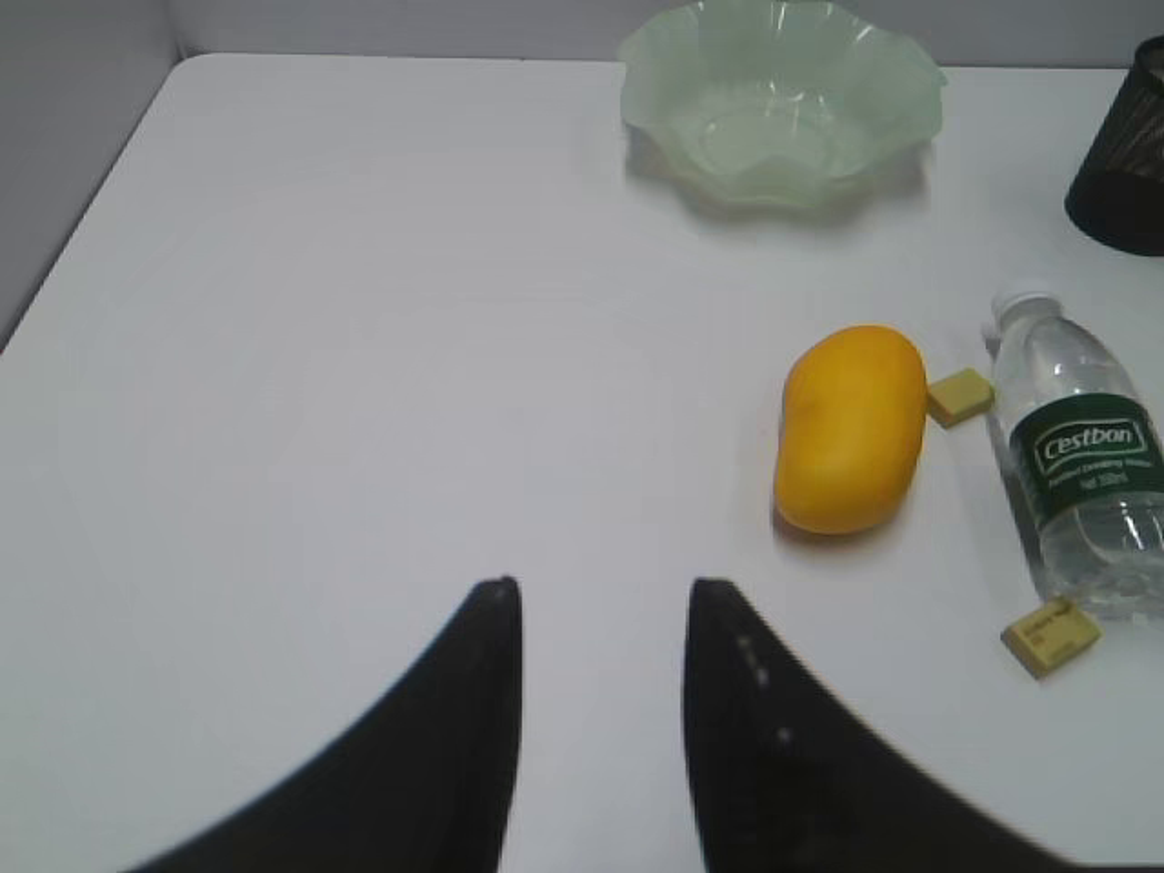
Reading the scene right to left like a line of text, which comes first, the bottle at 1077,428 or the yellow mango?
Answer:
The bottle
To give the bottle at 1077,428 more sideways clearance from the yellow mango, which way should the bottle at 1077,428 be slid in the image, left or right?
Answer:
Right
